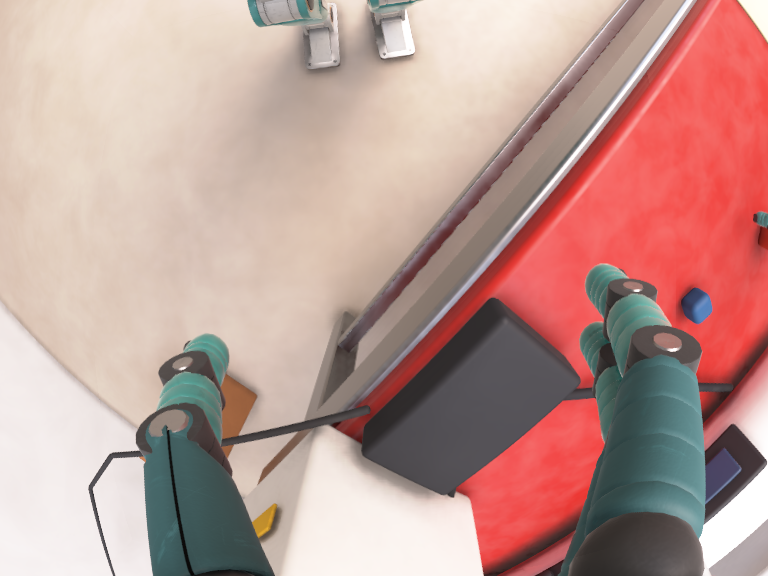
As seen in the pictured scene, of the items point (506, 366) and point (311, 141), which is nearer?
point (506, 366)

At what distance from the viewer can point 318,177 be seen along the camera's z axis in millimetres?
1019

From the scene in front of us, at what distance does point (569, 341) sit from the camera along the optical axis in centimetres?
38.2

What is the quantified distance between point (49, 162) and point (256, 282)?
103.1 cm

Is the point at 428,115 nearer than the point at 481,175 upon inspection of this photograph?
No

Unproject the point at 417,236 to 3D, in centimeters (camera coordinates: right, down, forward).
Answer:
(9.8, -15.0, 107.5)

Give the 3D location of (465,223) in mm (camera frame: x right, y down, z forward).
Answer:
(238, -188, 1057)

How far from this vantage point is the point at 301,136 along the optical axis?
38.43 inches

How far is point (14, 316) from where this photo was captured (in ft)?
4.066

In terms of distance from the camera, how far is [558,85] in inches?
27.91

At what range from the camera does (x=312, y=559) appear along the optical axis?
257 mm

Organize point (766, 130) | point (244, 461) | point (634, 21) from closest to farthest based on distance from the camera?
1. point (766, 130)
2. point (634, 21)
3. point (244, 461)

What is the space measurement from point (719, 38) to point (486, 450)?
22.46 inches

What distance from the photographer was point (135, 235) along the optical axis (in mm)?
1087

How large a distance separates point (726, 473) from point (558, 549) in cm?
31.3

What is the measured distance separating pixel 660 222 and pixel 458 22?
851 mm

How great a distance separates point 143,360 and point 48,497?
29.18 inches

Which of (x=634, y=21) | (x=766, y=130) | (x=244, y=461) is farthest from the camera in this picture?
(x=244, y=461)

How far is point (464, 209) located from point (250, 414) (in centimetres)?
110.6

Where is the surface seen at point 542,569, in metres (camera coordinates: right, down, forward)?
(0.273, 0.484, 0.471)

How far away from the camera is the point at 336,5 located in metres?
0.815

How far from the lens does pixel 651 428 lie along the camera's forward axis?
44mm

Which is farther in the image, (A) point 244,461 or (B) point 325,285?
(A) point 244,461
